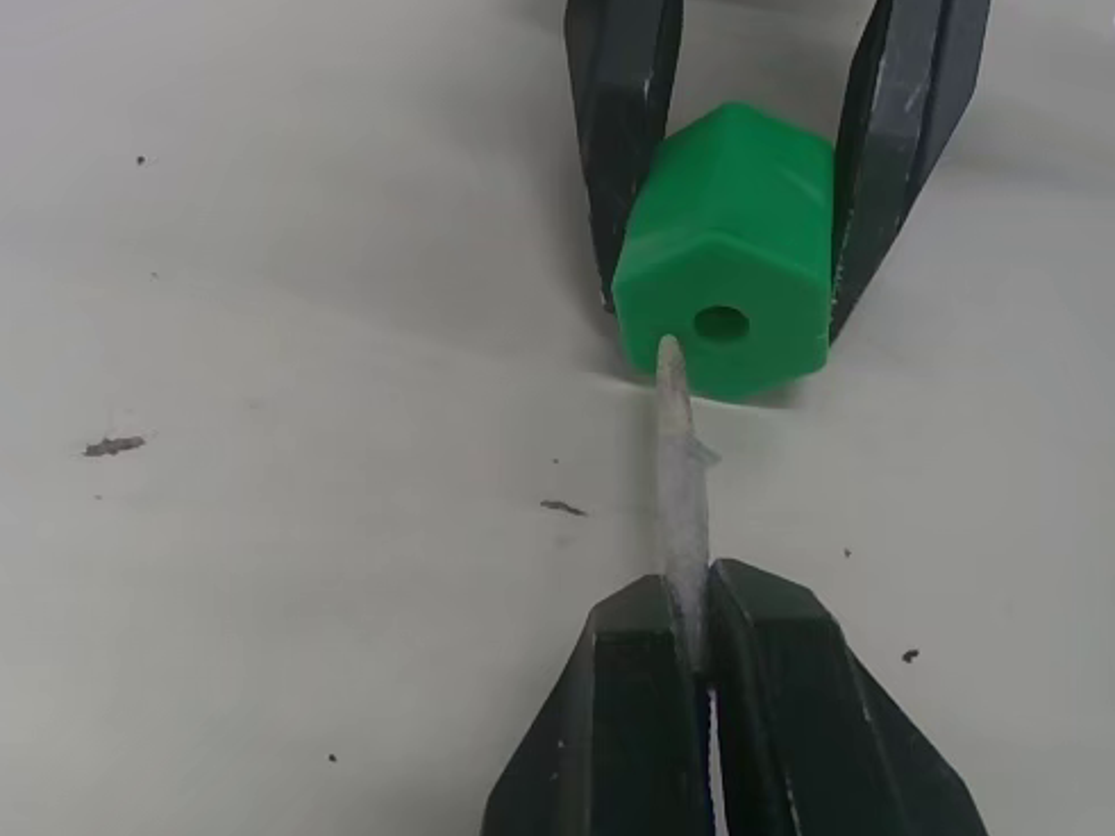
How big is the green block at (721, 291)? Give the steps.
True span ≈ 3.8 cm
Endpoints: (719, 396), (726, 105)
Span in pixels = √((726 − 719)² + (396 − 105)²) = 291 px
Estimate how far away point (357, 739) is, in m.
0.10
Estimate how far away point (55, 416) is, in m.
0.12
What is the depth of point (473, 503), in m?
0.12
